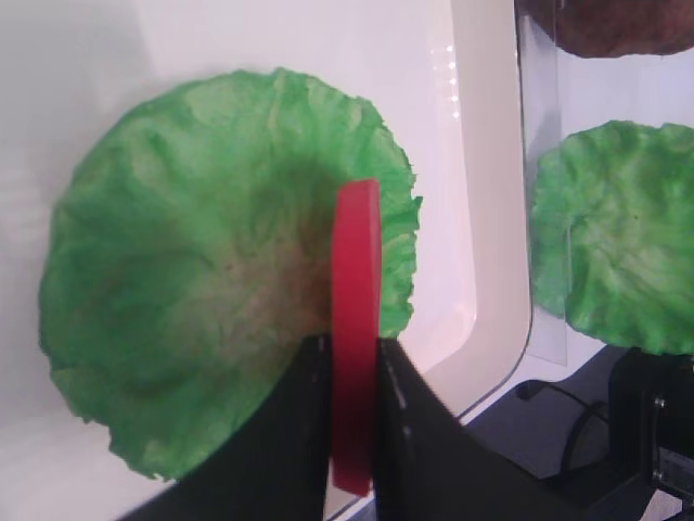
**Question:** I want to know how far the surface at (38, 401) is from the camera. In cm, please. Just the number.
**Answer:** 14.3

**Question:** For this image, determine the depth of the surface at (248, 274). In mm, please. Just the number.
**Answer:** 154

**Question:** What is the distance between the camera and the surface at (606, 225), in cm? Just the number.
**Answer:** 26.9

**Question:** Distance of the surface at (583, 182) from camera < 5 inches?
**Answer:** No

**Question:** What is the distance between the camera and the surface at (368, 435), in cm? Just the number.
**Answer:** 10.2

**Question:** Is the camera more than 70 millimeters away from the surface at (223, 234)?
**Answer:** Yes

